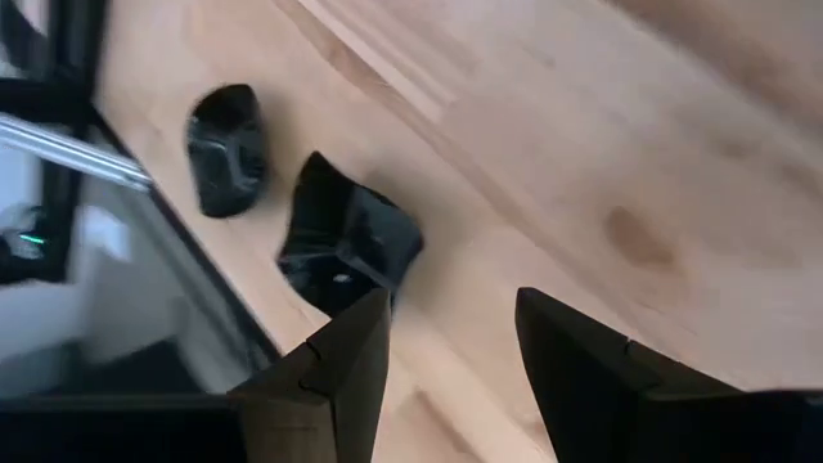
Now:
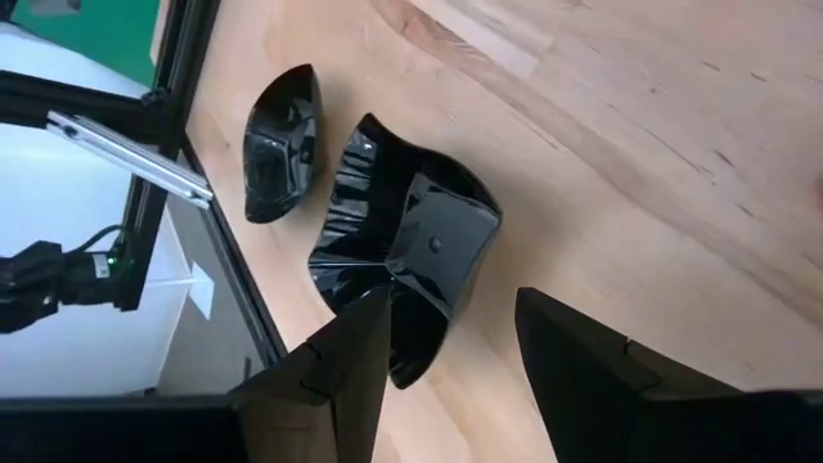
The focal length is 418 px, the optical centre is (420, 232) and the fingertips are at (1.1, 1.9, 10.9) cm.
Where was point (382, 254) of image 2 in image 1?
[333, 246]
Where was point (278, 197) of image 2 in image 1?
[230, 194]
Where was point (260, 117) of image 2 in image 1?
[203, 127]
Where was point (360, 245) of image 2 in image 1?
[316, 241]
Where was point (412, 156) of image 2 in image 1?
[354, 186]
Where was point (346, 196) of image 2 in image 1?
[306, 210]
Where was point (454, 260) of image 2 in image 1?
[393, 254]
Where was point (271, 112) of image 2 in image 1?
[214, 122]
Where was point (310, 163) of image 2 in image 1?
[260, 169]
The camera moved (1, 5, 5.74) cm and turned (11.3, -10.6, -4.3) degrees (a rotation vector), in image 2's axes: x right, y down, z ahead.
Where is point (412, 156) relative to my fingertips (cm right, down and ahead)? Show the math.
Same point in image 1: (354, 186)
Lens distortion: small
With the camera's turn undone = (354, 186) rotated by (-11.3, 10.6, 4.3) degrees = (433, 267)
Parallax in y = 267 - 156 = 111 px
Pixels from centre = 267 - 232 = 35 px
Depth = (focal length · move down - pixels from centre · move ahead) / parallax = (418 · 5 - 35 · 5.74) / 111 = (2090 - 200.9) / 111 = 1889.1 / 111 = 17.0 cm
Right of the camera = (x - centre x) · depth / focal length = (412 - 420) · 17.0 / 418 = -0.3 cm
Down from the camera = (y - centre y) · depth / focal length = (156 - 232) · 17.0 / 418 = -3.1 cm
Offset = (right, down, depth) - fingertips = (-0.3, -3.1, 17.0) - (1.1, 1.9, 10.9) = (-1.4, -5.0, 6.1) cm
If I closed now, would that point be between the fingertips? no
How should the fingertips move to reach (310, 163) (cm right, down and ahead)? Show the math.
Same point in image 1: (260, 169)
Lens distortion: small
With the camera's turn undone = (260, 169) rotated by (-11.3, 10.6, 4.3) degrees = (347, 245)
Parallax in y = 245 - 163 = 82 px
Pixels from centre = 245 - 232 = 13 px
Depth = (focal length · move down - pixels from centre · move ahead) / parallax = (418 · 5 - 13 · 5.74) / 82 = (2090 - 74.62) / 82 = 2015.38 / 82 = 24.6 cm
Right of the camera = (x - centre x) · depth / focal length = (310 - 420) · 24.6 / 418 = -6.5 cm
Down from the camera = (y - centre y) · depth / focal length = (163 - 232) · 24.6 / 418 = -4.1 cm
Offset = (right, down, depth) - fingertips = (-6.5, -4.1, 24.6) - (1.1, 1.9, 10.9) = (-7.6, -6.0, 13.7) cm
If I closed now, would that point be between the fingertips? no
